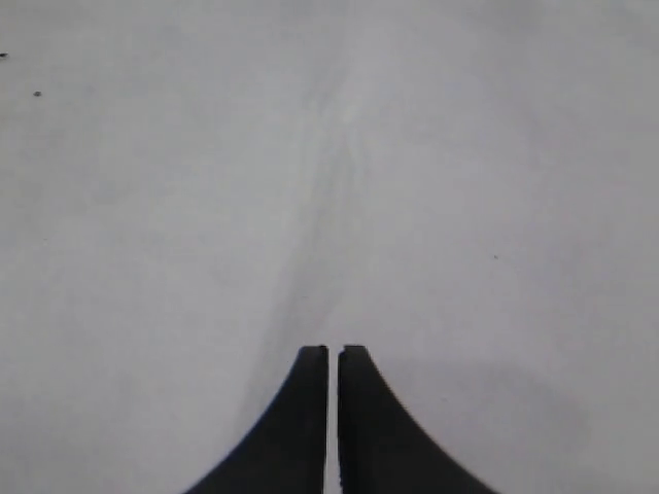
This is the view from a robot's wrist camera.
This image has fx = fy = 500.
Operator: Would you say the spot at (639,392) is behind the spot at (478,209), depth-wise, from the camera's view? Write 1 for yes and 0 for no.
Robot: 0
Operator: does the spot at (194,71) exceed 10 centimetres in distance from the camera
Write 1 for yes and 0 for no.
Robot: 1
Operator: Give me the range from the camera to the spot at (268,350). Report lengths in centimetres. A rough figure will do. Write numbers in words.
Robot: Twenty-one centimetres
